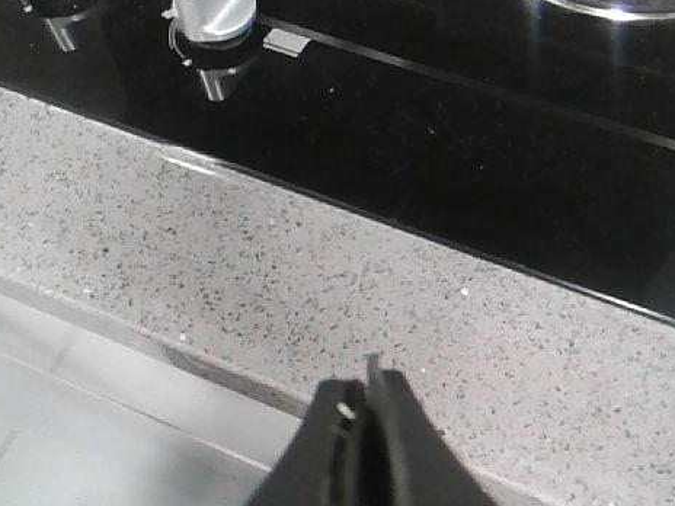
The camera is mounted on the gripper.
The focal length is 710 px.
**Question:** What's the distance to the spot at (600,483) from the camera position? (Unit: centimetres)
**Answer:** about 26.9 centimetres

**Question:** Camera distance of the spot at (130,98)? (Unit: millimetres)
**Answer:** about 349 millimetres

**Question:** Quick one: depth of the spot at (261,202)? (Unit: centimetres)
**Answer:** about 32.7 centimetres

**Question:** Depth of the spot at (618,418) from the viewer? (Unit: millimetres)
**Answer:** about 280 millimetres

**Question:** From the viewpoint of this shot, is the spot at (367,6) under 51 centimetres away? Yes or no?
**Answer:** yes

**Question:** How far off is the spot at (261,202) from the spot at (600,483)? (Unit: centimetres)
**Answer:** about 18.1 centimetres

